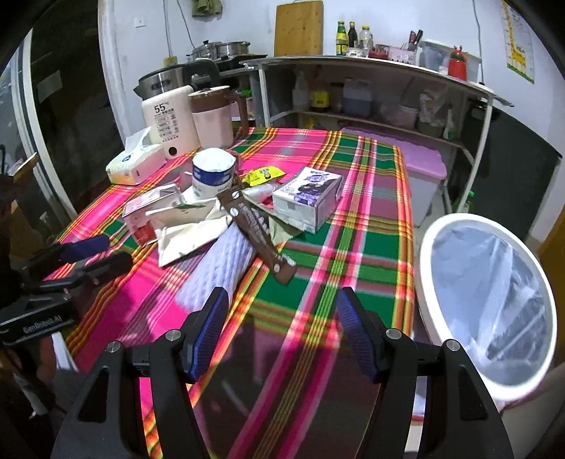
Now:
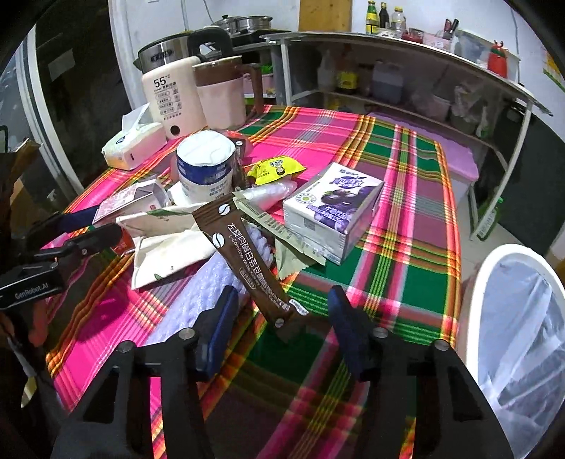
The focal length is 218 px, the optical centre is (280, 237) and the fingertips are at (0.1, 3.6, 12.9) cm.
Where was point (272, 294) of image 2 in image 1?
[270, 249]
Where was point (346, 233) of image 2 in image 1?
[315, 206]
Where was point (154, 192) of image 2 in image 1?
[176, 192]
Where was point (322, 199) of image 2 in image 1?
[298, 189]
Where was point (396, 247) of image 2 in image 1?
[356, 221]
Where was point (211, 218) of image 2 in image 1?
[228, 199]
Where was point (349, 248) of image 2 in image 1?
[320, 222]
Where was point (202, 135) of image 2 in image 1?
[209, 150]
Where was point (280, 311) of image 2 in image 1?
[277, 260]
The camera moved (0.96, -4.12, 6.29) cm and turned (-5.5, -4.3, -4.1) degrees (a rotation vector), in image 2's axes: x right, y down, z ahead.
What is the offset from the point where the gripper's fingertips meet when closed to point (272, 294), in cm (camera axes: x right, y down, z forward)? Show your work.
Same point in image 1: (270, 249)
Lens distortion: small
Corrected for the turn = (270, 249) rotated by (5.5, 4.3, 4.1) degrees = (286, 228)
Shift in y = 228 − 294 = -66 px
Pixels from centre = 228 − 237 = -9 px
Depth = (focal length × move down − pixels from centre × move ahead) ÷ shift = (218 × (-4.12) − (-9) × 6.29) ÷ (-66) = (-898.16 − (-56.61)) ÷ (-66) = -841.55 ÷ (-66) = 12.8 cm
Right of the camera = (x − centre x) × depth ÷ focal length = (272 − 280) × 12.8 ÷ 218 = -0.5 cm
Down from the camera = (y − centre y) × depth ÷ focal length = (294 − 237) × 12.8 ÷ 218 = 3.3 cm
From the fingertips = (right, down, depth) − fingertips = (-0.5, 3.3, 12.8) − (0.1, 3.6, 12.9) = (-0.6, -0.3, -0.1) cm
Between the fingers? yes
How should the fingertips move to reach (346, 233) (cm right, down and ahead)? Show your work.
Same point in image 1: (315, 206)
Lens distortion: small
Corrected for the turn = (315, 206) rotated by (5.5, 4.3, 4.1) degrees = (336, 187)
Shift in y = 187 − 233 = -46 px
Pixels from centre = 187 − 237 = -50 px
Depth = (focal length × move down − pixels from centre × move ahead) ÷ shift = (218 × (-4.12) − (-50) × 6.29) ÷ (-46) = (-898.16 − (-314.5)) ÷ (-46) = -583.66 ÷ (-46) = 12.7 cm
Right of the camera = (x − centre x) × depth ÷ focal length = (346 − 280) × 12.7 ÷ 218 = 3.8 cm
Down from the camera = (y − centre y) × depth ÷ focal length = (233 − 237) × 12.7 ÷ 218 = -0.2 cm
From the fingertips = (right, down, depth) − fingertips = (3.8, -0.2, 12.7) − (0.1, 3.6, 12.9) = (3.7, -3.8, -0.2) cm
Between the fingers? no
